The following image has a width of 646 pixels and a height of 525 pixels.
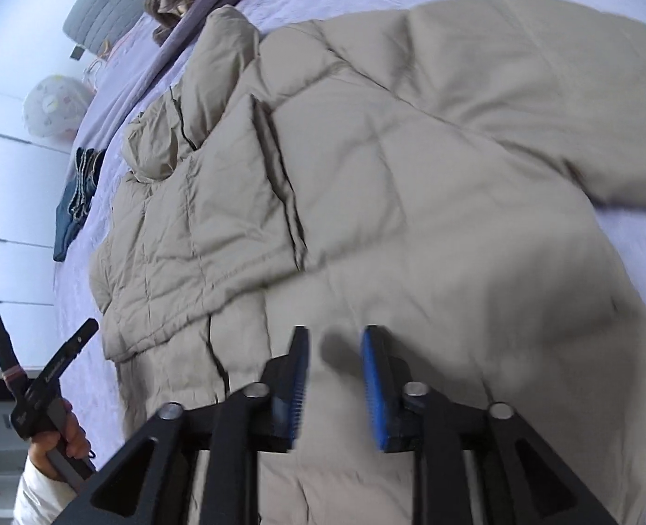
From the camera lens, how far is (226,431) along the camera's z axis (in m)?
0.062

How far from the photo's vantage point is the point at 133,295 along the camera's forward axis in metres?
0.269

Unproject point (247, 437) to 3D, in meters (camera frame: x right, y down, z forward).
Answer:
(-0.019, 0.044, 0.061)

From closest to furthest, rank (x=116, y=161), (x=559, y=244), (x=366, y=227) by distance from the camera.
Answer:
1. (x=559, y=244)
2. (x=366, y=227)
3. (x=116, y=161)

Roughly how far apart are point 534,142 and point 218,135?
0.672 feet

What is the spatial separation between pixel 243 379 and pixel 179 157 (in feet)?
0.733

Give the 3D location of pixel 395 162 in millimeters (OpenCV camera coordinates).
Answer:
(36, -50, 134)

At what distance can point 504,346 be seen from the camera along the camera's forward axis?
3.86 inches

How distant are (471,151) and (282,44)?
0.177 metres

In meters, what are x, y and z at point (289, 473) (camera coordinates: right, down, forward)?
(-0.023, 0.134, 0.146)

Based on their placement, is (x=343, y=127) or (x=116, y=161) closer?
(x=343, y=127)

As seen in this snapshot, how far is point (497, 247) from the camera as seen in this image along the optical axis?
0.101 meters

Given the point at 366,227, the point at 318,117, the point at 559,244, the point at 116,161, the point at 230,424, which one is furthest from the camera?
the point at 116,161

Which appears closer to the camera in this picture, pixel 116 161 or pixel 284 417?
pixel 284 417

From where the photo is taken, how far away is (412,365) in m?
0.118

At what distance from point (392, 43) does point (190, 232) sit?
0.674ft

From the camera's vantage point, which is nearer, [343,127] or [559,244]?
[559,244]

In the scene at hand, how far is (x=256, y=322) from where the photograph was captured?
0.579 feet

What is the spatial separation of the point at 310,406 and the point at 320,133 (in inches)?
6.21

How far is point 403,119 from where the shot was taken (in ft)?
0.441

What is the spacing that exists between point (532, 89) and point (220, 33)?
0.248 metres

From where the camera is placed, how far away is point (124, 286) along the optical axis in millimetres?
286

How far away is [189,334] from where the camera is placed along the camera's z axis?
0.215 m
